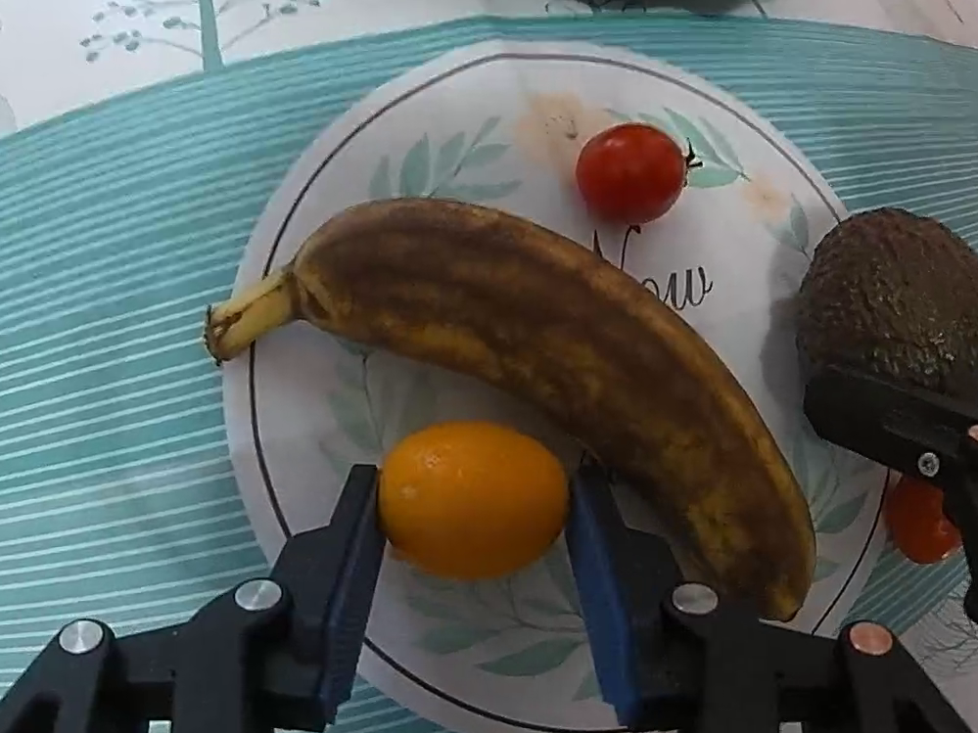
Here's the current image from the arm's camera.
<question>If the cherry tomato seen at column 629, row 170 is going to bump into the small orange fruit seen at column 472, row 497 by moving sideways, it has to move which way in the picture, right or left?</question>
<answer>left</answer>
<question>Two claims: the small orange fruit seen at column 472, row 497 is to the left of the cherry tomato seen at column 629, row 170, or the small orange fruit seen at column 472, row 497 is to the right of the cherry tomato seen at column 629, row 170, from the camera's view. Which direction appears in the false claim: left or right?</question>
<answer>right</answer>
